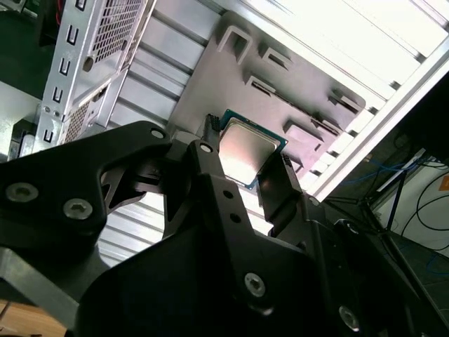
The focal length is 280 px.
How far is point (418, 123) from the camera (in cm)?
114.1
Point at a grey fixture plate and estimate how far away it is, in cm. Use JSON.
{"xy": [247, 74], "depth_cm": 34.7}
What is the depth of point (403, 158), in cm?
138.6
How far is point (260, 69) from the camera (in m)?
0.343
